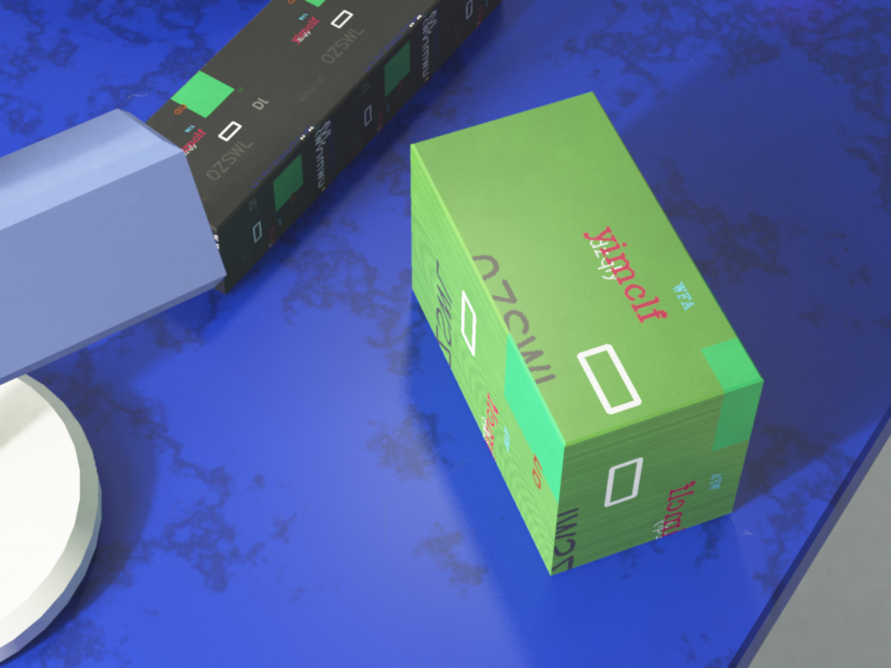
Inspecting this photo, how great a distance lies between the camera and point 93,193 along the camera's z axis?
0.286m

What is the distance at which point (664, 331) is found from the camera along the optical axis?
1.903 feet

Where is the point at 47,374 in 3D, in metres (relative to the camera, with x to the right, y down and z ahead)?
(-0.133, 0.014, 0.662)

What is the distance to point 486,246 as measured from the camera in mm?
598

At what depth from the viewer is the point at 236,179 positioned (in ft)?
2.183

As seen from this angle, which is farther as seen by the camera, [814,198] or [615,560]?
[814,198]

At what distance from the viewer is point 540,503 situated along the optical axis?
1.979 feet

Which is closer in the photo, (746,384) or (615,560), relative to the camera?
(746,384)

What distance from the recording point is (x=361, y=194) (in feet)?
2.326

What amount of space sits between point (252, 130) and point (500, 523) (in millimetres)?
162

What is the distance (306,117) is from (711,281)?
15.1cm

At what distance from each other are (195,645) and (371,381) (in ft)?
0.363

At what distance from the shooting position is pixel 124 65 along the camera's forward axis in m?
0.745

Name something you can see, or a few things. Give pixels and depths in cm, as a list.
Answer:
- box (579, 331): 58.0 cm

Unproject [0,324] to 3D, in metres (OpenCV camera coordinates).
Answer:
(-0.064, -0.001, 0.286)

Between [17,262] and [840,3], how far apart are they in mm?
541

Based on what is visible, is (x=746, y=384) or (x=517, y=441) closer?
(x=746, y=384)

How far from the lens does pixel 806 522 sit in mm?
631
